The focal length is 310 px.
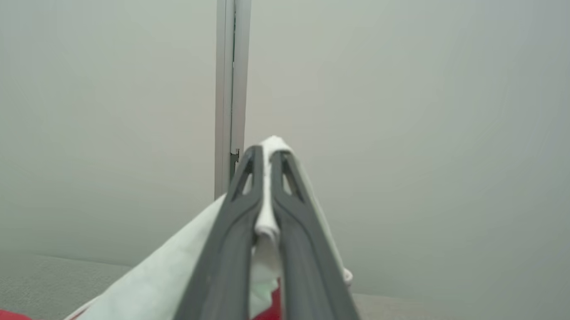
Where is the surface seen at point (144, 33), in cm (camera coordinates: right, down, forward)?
(-31.0, -27.9, 63.5)

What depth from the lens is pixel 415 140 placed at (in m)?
0.67

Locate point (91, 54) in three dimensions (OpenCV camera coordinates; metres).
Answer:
(-0.442, -0.240, 0.654)

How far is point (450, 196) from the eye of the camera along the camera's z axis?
0.71 m

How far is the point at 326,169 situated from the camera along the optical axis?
2.326 feet

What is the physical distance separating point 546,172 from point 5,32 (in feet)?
4.15

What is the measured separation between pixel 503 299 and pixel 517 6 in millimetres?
676

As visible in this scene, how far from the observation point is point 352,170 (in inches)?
27.73

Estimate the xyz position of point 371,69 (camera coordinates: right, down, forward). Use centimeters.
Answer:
(18.1, -19.0, 63.3)

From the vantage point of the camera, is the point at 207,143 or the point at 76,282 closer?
the point at 76,282

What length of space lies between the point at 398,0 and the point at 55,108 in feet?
2.66

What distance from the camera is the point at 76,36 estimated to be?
643 millimetres

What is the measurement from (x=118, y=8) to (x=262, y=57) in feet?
1.09

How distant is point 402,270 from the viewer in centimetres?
77.5

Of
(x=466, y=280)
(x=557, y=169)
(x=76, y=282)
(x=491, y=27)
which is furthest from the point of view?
(x=466, y=280)

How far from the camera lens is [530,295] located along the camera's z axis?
0.77 meters

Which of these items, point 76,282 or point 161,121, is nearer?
point 76,282

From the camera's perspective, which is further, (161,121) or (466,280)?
(466,280)

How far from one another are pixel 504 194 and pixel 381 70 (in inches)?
15.45

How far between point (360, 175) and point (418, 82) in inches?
9.31

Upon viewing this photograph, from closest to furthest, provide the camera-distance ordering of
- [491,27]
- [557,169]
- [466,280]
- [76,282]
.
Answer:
1. [76,282]
2. [491,27]
3. [557,169]
4. [466,280]

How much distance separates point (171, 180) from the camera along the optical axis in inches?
29.10

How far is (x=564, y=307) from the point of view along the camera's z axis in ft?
2.53
